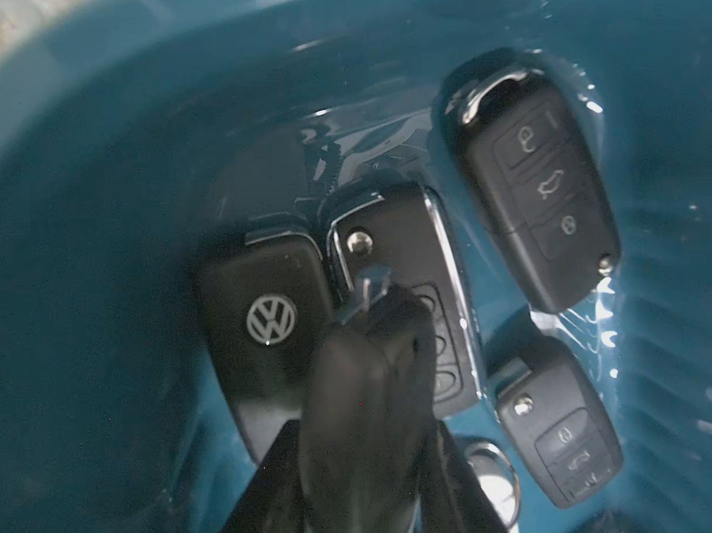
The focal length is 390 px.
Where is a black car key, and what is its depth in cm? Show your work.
Location: (521, 153)
Opposite edges: (488, 77), (585, 295)
Size in pixels = √((585 − 488)² + (295 − 77)²) = 239 px
Physical size ≈ 6.7 cm
Distance = focal length × physical size ÷ size in pixels = 390 × 6.7 ÷ 239 = 10.9 cm
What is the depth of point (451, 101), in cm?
10.5
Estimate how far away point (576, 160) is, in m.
0.106
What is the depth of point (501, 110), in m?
0.100
